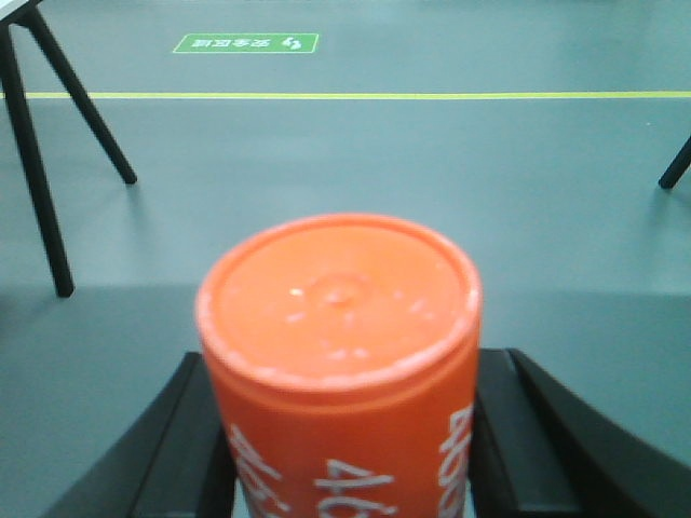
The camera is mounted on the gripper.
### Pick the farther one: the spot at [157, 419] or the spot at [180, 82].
The spot at [180, 82], I'd say.

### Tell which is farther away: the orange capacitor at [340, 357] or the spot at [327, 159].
The spot at [327, 159] sits farther back.

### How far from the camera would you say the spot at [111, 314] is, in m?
About 1.48 m.

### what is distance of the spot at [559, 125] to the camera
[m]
Roughly 2.27 m.

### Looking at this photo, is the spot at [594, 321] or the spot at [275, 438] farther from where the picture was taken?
Looks like the spot at [594, 321].

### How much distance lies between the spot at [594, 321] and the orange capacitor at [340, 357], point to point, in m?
1.51 m

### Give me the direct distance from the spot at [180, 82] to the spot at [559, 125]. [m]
Straight line: 1.82 m.

